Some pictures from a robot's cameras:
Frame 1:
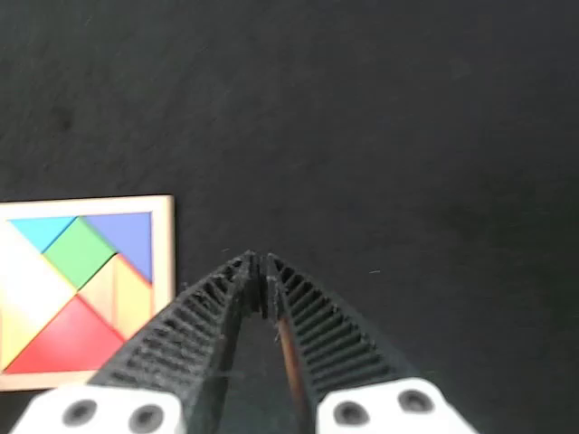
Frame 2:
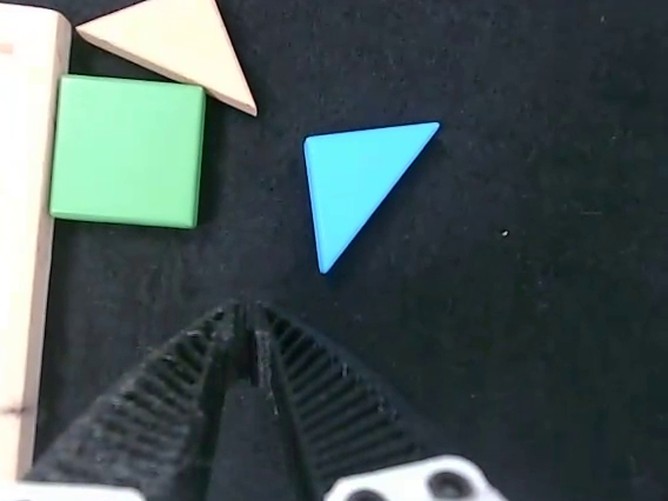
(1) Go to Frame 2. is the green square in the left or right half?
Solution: left
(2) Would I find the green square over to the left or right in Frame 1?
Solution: left
